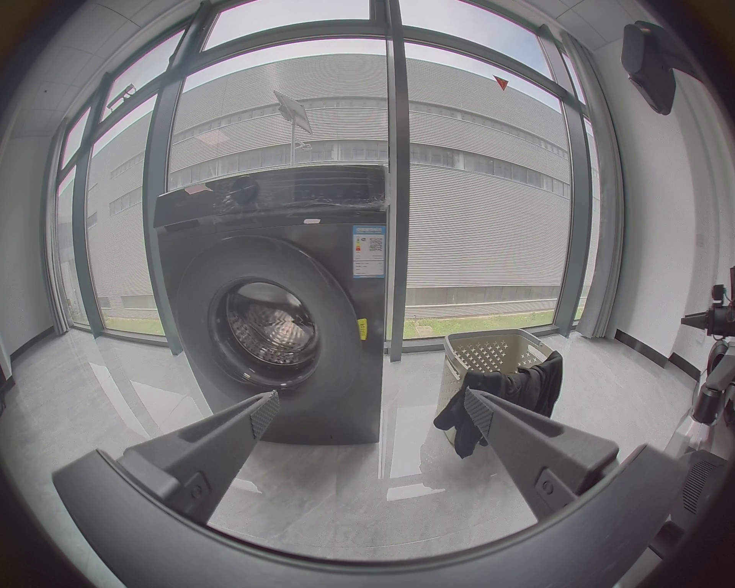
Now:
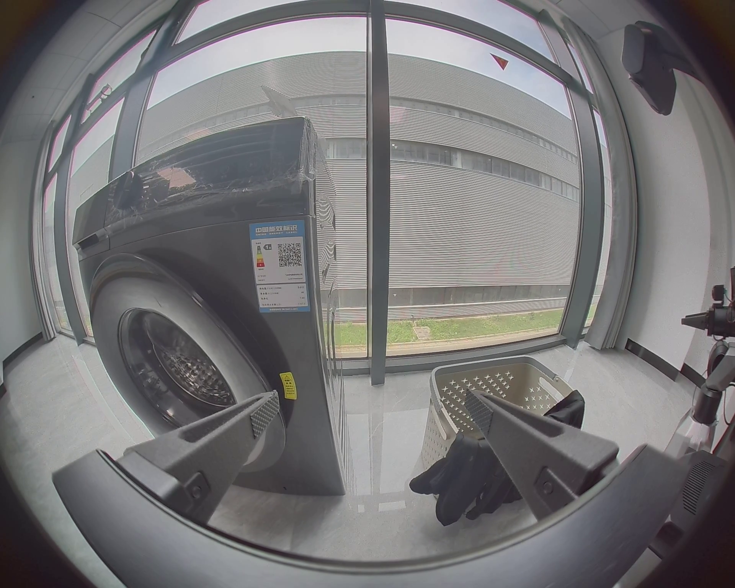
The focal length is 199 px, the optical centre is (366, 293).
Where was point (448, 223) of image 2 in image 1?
[453, 226]
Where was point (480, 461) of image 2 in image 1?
[486, 388]
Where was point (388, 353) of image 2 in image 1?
[404, 336]
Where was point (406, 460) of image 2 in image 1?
[425, 417]
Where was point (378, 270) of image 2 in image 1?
[399, 264]
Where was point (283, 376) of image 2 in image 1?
[359, 321]
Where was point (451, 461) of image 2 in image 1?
[465, 390]
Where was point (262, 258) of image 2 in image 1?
[359, 246]
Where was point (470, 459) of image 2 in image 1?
[479, 386]
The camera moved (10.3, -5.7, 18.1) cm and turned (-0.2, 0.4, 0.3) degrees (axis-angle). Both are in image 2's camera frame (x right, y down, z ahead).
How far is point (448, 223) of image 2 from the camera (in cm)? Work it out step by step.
Match in image 1: (453, 226)
Lens distortion: small
Corrected for the turn = (453, 226) rotated by (0.2, -0.4, -0.3) degrees = (451, 225)
Parallax in x = 451 - 448 = 3 px, too small to triangulate
Estimated depth ~ 86.2 cm
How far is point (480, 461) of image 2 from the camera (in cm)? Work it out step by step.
Match in image 1: (486, 388)
Lens distortion: too large to triangulate
Estimated depth ~ 25.4 cm
